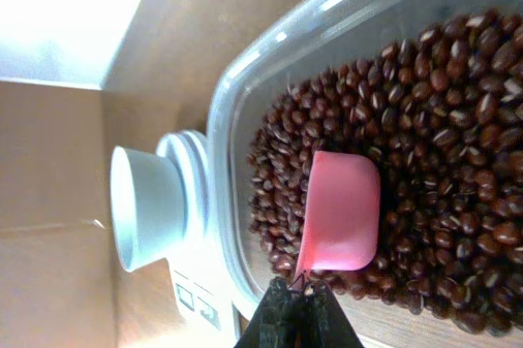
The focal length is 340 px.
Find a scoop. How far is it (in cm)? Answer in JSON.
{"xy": [342, 211], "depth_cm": 10.8}
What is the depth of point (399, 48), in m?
0.114
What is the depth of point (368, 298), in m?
0.128
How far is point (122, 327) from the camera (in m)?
0.890
